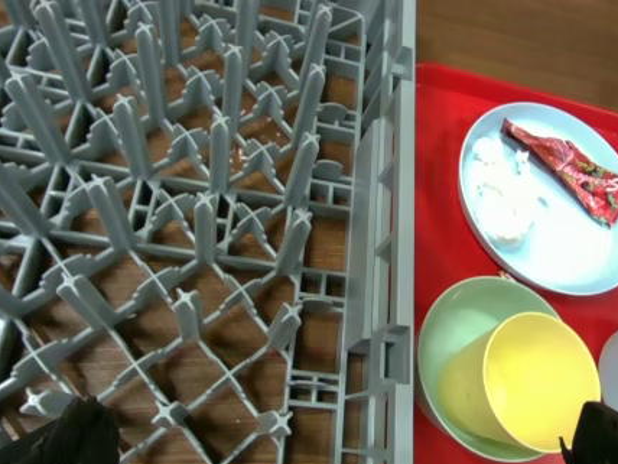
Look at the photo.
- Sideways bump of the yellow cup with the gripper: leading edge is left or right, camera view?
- Right
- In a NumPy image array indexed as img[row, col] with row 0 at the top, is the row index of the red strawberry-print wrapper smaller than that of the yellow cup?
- Yes
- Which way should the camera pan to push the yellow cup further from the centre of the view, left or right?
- Left
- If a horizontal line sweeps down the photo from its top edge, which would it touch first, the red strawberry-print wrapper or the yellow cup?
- The red strawberry-print wrapper
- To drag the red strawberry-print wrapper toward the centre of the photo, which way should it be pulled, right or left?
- Left
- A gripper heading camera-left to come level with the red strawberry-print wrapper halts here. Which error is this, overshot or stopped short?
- Overshot
